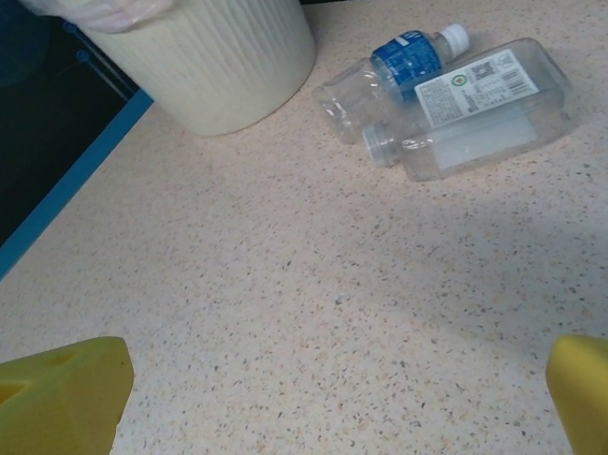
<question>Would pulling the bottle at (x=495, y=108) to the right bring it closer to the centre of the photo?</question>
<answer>no</answer>
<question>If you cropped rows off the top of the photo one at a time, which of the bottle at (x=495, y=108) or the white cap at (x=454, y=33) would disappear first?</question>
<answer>the white cap</answer>
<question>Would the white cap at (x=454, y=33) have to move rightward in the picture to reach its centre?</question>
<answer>no</answer>
